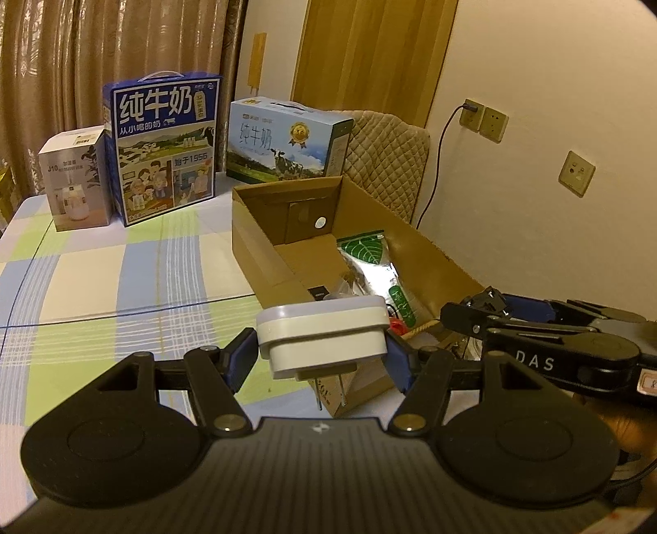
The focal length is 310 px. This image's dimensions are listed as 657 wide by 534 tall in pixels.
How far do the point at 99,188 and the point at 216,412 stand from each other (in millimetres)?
585

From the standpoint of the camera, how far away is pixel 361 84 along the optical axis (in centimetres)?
77.2

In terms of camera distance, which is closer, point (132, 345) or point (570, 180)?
point (132, 345)

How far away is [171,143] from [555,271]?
94.2cm

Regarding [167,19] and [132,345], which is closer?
[132,345]

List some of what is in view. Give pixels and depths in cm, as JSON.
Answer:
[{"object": "white plug adapter", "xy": [322, 333], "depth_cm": 12.0}, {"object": "milk cartons", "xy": [164, 143], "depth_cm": 49.3}]

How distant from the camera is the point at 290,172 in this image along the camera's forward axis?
670 mm

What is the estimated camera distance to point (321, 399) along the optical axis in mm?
331

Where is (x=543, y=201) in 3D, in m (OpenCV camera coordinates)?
(0.582, -0.155, 0.635)

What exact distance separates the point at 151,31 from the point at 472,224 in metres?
1.584

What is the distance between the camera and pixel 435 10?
669mm

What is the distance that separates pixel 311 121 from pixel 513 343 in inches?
22.56

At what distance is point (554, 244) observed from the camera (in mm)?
625

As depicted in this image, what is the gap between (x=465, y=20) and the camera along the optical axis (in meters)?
0.674

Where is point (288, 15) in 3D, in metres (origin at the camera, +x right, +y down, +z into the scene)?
(-0.094, -0.707, 0.677)

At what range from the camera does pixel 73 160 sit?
0.400 meters

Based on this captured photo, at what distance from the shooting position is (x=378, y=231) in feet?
1.566

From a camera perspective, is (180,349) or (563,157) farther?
(563,157)
